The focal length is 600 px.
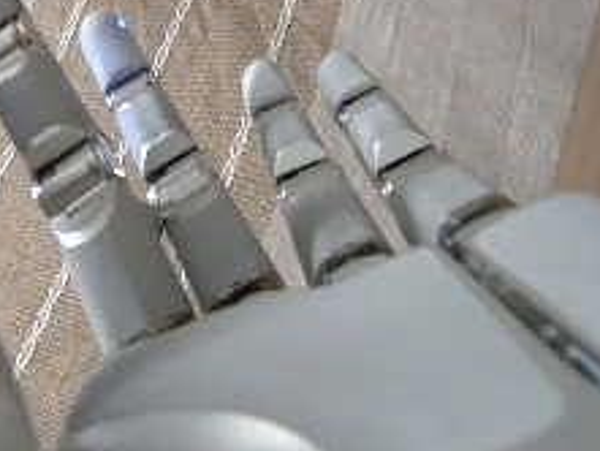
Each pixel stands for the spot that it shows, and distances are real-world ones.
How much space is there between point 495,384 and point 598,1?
70.0 cm

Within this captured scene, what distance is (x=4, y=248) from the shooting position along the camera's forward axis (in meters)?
0.55

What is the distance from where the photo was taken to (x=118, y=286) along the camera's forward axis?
0.11 meters

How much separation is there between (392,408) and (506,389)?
11 mm

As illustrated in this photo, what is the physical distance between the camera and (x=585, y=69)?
24.90 inches

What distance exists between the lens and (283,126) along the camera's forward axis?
0.490 ft

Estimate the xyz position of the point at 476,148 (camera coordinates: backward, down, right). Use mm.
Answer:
(-618, -72, 161)

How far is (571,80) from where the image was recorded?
2.103 feet

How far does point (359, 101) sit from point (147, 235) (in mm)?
64

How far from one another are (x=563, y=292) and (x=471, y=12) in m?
0.63

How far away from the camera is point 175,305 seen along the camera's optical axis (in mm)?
108

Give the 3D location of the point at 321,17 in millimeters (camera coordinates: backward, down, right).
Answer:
(-640, -205, 20)

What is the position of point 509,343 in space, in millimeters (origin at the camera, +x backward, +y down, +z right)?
(-69, 10, 20)

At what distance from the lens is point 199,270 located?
11.6cm

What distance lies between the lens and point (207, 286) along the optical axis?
114 mm

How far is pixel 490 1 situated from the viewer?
65.9 cm

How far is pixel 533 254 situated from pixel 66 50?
0.60 m
